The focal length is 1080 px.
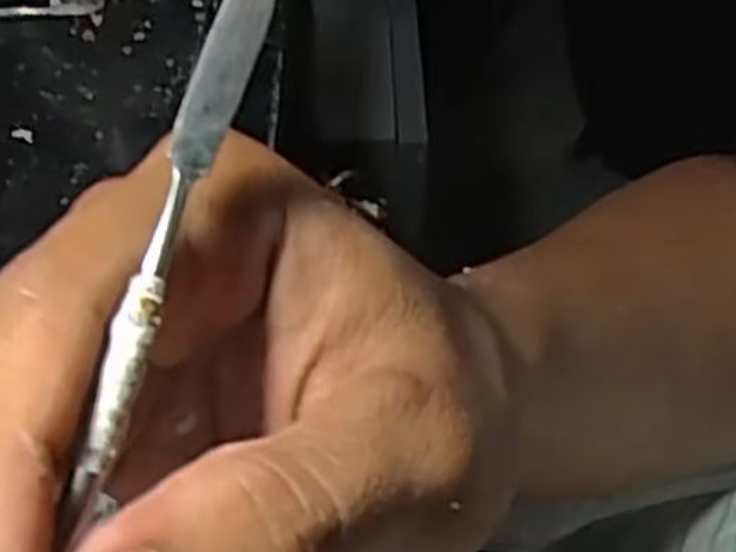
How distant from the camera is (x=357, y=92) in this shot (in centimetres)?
67.8

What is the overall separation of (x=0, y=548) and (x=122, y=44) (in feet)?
1.189

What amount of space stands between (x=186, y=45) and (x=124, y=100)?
1.73 inches

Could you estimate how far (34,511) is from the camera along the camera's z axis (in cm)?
13.0

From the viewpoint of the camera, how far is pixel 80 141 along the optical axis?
1.369ft

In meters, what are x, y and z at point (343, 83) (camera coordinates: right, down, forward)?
(-0.016, -0.120, 0.672)

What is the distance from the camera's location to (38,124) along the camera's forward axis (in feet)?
1.388

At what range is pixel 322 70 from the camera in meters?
0.662

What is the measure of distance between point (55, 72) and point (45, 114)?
0.085ft

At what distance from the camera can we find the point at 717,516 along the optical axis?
1.203 ft

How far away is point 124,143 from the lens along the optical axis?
0.417 meters

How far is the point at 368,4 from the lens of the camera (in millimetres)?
757

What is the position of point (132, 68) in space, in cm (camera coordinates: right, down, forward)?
(-9.9, -8.8, 44.6)

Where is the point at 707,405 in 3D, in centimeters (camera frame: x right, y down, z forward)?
(9.7, 3.7, 33.0)

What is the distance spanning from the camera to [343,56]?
0.685 meters

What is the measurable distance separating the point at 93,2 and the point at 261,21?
1.113 feet
